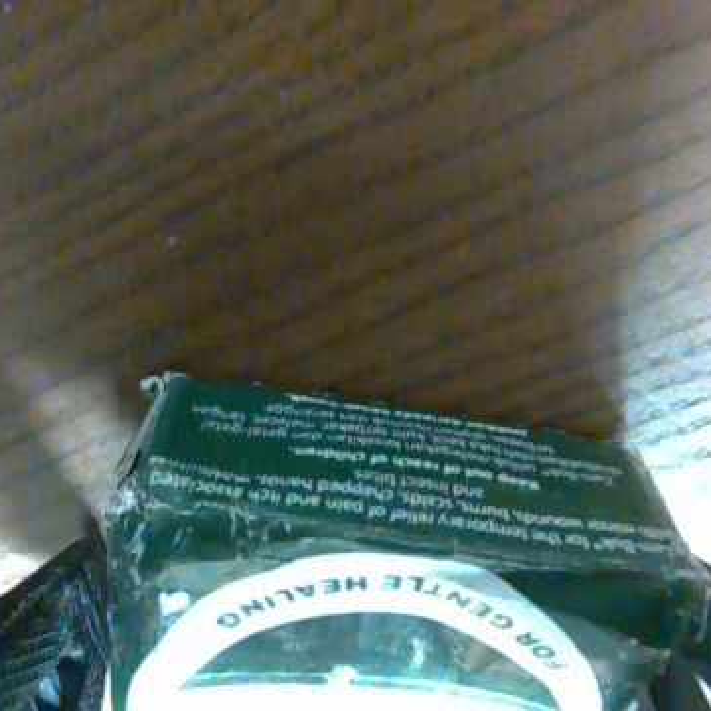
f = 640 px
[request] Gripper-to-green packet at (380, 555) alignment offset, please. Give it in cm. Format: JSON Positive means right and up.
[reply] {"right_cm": 0.5, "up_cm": 2.5}
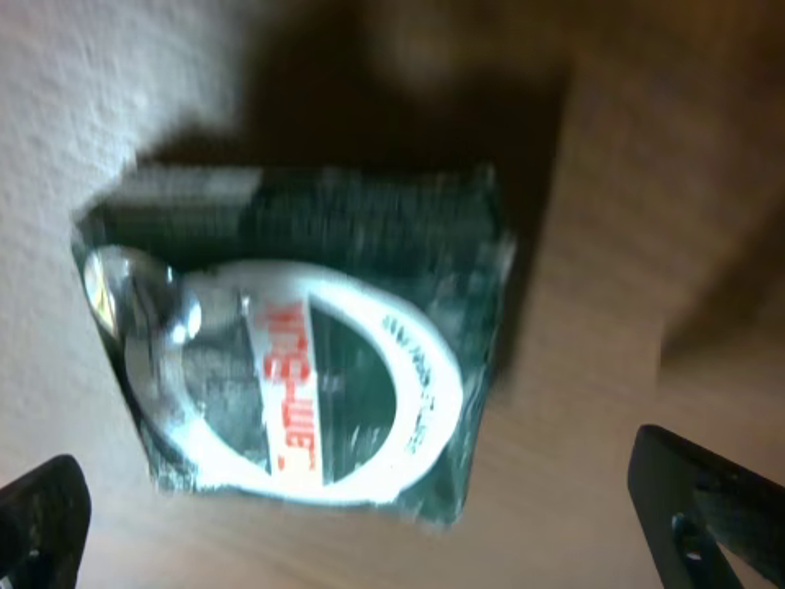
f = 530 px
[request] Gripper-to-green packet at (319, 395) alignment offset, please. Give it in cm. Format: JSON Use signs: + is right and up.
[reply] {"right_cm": -0.3, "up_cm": 2.2}
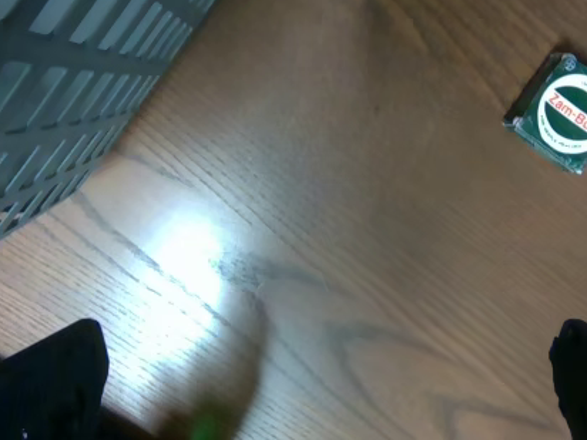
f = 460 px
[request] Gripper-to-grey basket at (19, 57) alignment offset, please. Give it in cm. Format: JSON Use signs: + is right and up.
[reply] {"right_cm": -8.8, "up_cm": 4.7}
